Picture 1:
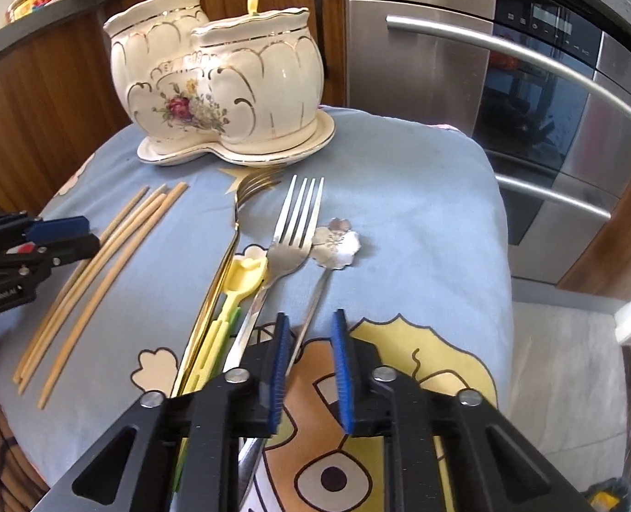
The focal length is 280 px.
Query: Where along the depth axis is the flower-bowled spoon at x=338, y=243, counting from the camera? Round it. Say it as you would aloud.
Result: sixteen centimetres
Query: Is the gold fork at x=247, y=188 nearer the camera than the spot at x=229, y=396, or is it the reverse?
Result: the spot at x=229, y=396
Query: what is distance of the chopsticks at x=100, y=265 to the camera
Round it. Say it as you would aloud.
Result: sixteen centimetres
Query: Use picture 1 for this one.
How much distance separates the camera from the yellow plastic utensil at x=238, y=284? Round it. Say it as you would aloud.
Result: fourteen centimetres
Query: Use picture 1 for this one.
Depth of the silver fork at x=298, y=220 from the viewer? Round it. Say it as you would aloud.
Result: seventeen centimetres
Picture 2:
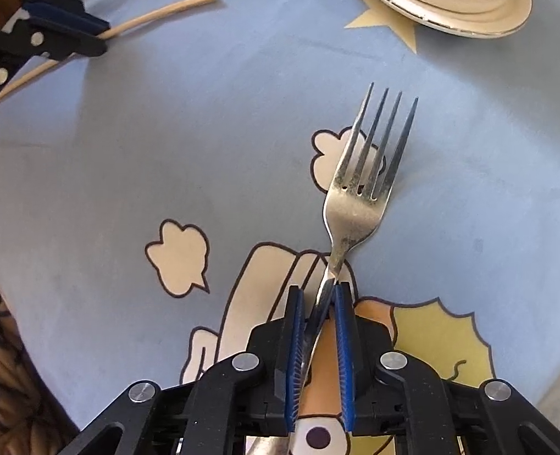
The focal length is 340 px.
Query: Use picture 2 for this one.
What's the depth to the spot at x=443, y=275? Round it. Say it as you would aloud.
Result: twelve centimetres
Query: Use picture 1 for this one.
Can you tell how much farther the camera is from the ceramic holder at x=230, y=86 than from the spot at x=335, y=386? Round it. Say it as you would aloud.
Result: three centimetres
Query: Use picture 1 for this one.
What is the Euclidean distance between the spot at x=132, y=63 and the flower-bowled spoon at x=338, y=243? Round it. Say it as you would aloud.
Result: nineteen centimetres
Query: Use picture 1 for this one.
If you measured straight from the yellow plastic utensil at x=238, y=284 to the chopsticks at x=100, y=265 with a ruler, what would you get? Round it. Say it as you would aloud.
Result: eleven centimetres
